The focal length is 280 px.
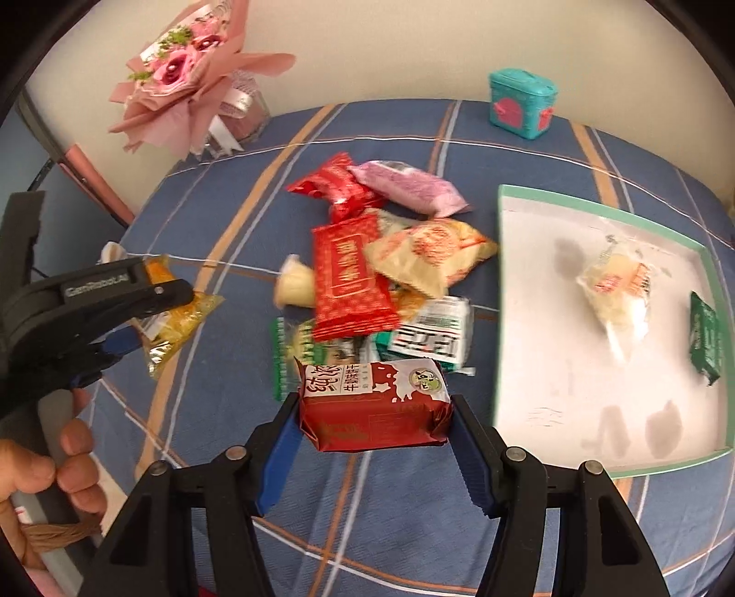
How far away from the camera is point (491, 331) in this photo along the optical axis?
0.631 feet

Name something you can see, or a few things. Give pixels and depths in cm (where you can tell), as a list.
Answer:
- red milk-biscuit packet (375,403): 9.8 cm
- teal box (521,104): 23.0 cm
- pink packet (408,188): 21.3 cm
- red wafer packet (350,279): 19.6 cm
- clear-wrapped cake (618,295)
- pink paper bouquet (184,87)

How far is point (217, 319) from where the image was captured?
0.250m

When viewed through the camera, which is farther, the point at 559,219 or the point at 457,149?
the point at 457,149

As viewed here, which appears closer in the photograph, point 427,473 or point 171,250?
point 427,473

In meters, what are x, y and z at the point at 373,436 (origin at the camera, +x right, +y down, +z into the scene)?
(0.000, 0.044, 0.103)

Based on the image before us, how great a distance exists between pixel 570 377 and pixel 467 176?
21.7 centimetres

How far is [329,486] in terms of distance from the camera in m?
0.172

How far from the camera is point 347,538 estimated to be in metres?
0.154

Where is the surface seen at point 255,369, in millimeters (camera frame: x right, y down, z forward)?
(-98, 39, 220)

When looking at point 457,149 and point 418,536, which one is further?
point 457,149

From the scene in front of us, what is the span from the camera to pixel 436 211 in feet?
0.654

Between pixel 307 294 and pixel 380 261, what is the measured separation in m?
0.066

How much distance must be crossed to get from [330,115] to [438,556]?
0.571 m

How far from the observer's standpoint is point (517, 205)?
218 mm

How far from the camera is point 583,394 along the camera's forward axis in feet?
0.514

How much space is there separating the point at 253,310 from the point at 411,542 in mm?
231

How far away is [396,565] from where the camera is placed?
0.140m
